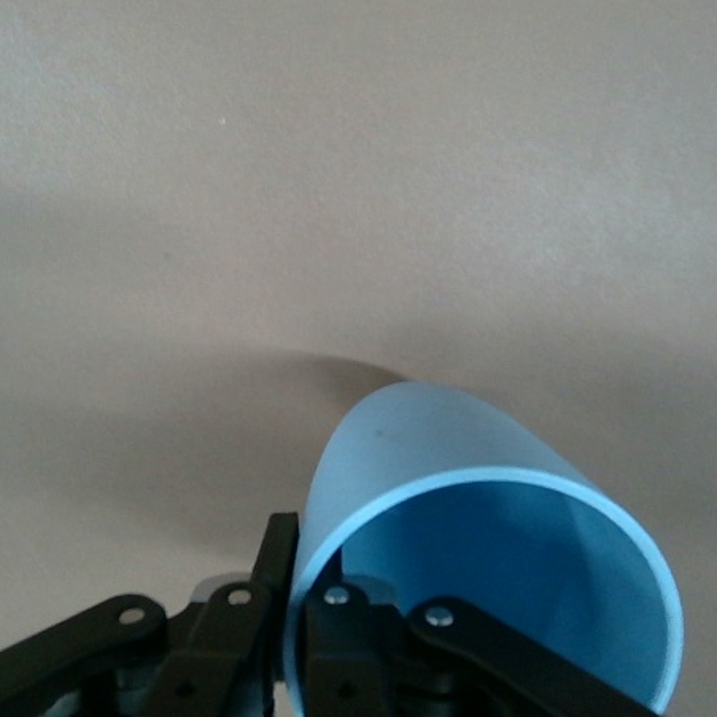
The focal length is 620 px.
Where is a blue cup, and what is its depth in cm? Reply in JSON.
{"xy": [469, 538], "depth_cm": 19.7}
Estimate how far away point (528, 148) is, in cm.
21.6
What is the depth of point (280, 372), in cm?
22.2
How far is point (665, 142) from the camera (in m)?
0.220
